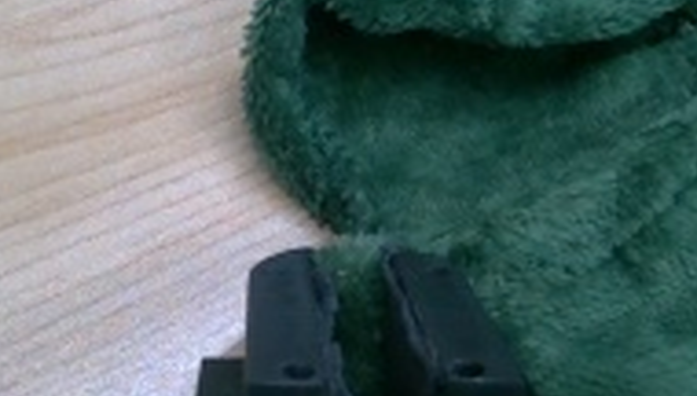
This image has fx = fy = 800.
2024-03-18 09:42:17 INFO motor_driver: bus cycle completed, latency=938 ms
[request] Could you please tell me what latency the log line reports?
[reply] 938 ms
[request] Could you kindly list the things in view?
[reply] Fuzzy green fabric, a pair of dark gripper fingers and a pale wood-grain surface.
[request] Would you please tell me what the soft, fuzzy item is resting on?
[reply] A light wood-grain surface
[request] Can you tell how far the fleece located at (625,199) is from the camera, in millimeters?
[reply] 103 millimetres
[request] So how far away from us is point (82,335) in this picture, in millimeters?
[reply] 106 millimetres
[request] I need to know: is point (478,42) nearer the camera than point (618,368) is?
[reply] No
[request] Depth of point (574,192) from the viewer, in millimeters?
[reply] 103 millimetres
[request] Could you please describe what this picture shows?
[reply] A close-up view shows a dark two-fingered gripper at a piece of fuzzy green fabric lying on a light wood-grain surface.
